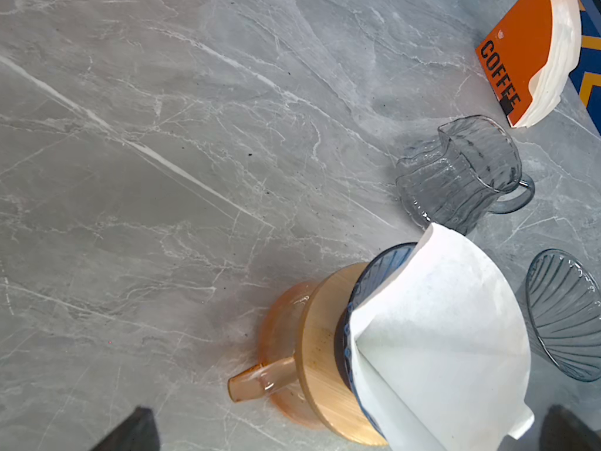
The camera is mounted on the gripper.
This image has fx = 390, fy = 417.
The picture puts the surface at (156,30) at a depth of 14.8 inches.
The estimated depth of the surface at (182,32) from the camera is 15.1 inches.
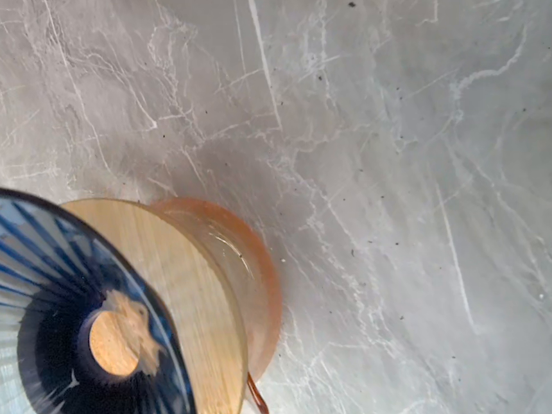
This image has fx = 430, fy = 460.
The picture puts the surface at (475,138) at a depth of 9.2 inches.
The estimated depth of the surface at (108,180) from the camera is 9.3 inches.
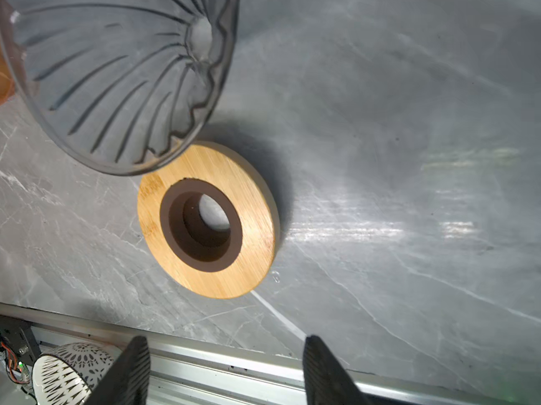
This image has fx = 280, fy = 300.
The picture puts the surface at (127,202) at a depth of 8.8 inches.
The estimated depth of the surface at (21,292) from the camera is 13.0 inches.
